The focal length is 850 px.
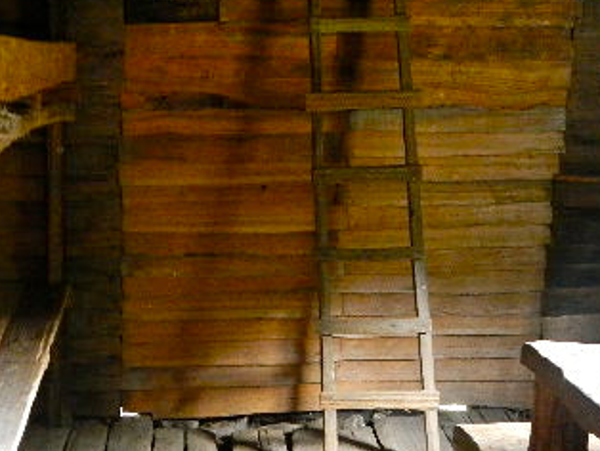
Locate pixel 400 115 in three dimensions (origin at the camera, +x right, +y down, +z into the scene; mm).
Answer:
(569, -620, 4995)

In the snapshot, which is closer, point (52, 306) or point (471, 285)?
point (52, 306)

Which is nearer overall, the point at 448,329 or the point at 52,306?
the point at 52,306

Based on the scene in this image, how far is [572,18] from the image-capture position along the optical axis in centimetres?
507

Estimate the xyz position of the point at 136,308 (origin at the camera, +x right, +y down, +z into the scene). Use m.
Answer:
(-0.97, 0.49, 4.97)

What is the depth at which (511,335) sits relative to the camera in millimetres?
5331

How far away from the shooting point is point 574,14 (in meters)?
5.07

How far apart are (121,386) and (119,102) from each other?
1.67 metres

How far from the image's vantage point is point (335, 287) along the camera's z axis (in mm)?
5062

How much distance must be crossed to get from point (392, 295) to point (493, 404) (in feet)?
3.33

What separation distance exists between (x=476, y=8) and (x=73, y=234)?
2616 mm

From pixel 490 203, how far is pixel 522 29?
1.00m

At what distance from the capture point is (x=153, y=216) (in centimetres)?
491

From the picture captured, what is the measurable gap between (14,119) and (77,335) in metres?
2.25

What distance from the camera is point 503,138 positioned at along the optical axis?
511cm

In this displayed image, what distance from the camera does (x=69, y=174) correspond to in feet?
15.8

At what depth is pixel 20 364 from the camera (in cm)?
356

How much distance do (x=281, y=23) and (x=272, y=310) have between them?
1.64m

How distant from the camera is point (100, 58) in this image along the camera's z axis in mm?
4767

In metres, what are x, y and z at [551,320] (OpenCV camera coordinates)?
(1.55, 0.59, 5.32)
